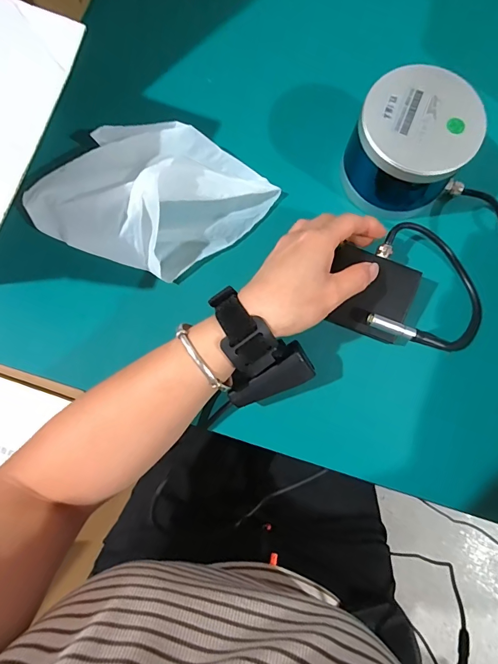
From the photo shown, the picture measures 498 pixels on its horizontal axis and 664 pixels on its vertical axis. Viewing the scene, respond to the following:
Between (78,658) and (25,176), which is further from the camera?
(25,176)

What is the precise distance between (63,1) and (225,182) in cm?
23.9

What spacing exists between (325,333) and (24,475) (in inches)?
10.52

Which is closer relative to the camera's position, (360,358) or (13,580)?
(13,580)

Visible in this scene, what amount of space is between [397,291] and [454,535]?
3.250ft

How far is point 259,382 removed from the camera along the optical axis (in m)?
0.309

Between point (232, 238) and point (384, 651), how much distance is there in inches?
13.33

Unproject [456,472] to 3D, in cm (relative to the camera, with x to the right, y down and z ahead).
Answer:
(18.5, 12.5, 34.4)

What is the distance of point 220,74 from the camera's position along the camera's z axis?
15.89 inches

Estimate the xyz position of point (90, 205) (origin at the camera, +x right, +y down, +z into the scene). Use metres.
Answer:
(-0.135, -0.108, 0.328)

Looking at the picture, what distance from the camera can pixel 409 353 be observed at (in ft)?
1.165

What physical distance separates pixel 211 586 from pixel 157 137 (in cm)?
36.7

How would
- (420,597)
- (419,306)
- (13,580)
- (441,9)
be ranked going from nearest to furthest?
(13,580) → (419,306) → (441,9) → (420,597)

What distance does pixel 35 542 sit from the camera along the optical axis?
0.267m

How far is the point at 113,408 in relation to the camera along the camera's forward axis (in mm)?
289

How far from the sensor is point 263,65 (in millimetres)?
416

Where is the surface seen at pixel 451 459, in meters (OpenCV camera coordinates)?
(0.182, 0.115, 0.347)

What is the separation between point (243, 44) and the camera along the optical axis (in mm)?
417

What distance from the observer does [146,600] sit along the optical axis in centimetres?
25.4

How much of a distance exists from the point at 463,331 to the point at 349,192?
6.69 inches

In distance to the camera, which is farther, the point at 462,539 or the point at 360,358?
the point at 462,539

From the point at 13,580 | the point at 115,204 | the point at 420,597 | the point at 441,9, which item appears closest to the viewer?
the point at 13,580

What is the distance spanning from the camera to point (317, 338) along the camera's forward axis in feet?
1.144
